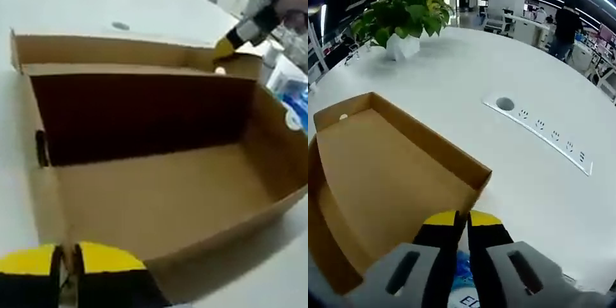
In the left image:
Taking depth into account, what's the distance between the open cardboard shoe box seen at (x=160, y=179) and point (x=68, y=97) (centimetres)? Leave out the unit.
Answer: 11.9
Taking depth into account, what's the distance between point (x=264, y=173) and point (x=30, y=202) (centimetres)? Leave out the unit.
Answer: 27.9
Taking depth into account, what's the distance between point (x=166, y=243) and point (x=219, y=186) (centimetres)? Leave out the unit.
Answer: 10.0
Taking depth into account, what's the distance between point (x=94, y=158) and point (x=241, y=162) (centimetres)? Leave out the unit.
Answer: 19.2
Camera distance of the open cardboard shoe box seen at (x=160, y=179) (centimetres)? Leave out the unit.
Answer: 26.3
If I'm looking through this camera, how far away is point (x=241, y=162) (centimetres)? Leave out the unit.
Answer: 33.8
